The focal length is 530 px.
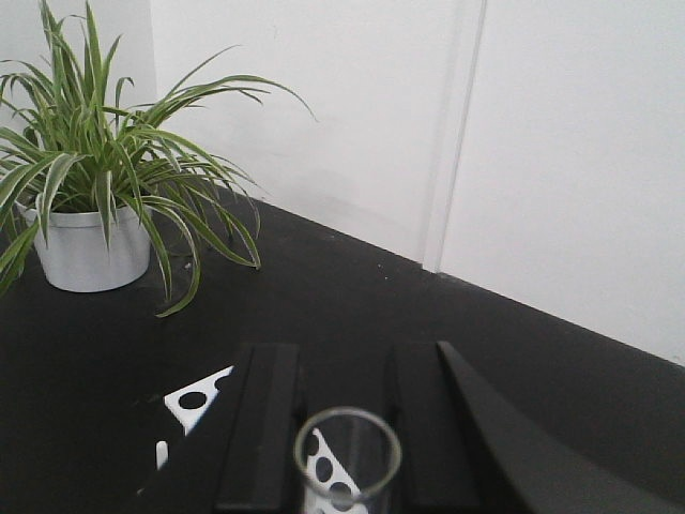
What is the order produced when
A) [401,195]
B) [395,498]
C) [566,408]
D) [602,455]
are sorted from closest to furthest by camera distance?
1. [395,498]
2. [602,455]
3. [566,408]
4. [401,195]

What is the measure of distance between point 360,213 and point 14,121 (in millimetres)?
660

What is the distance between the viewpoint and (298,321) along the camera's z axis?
723mm

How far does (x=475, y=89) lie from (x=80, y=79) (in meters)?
0.54

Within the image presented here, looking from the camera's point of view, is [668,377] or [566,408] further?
[668,377]

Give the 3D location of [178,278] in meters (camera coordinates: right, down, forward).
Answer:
(-0.247, 0.057, 0.794)

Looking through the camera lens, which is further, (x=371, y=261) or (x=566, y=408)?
(x=371, y=261)

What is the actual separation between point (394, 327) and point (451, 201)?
23.1 centimetres

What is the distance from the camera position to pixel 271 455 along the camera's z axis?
86mm

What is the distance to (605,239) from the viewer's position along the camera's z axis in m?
0.71

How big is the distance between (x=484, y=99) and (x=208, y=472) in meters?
0.75

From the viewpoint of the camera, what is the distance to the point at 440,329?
2.413ft

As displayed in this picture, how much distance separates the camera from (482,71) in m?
0.74

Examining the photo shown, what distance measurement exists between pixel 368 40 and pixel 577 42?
309 millimetres

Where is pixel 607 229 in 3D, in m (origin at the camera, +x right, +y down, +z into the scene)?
(0.350, -0.015, 0.709)

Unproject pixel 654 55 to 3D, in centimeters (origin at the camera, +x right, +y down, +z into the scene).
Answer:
(36.1, -21.6, 62.1)

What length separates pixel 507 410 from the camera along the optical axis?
90mm

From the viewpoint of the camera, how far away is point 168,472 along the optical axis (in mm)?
78

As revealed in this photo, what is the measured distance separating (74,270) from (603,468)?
67.9cm

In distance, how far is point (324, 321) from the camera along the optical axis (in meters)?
0.73

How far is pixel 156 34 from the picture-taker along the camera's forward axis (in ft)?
3.73

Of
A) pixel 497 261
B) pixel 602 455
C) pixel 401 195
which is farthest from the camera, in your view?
pixel 401 195

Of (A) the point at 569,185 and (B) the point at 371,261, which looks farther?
(B) the point at 371,261
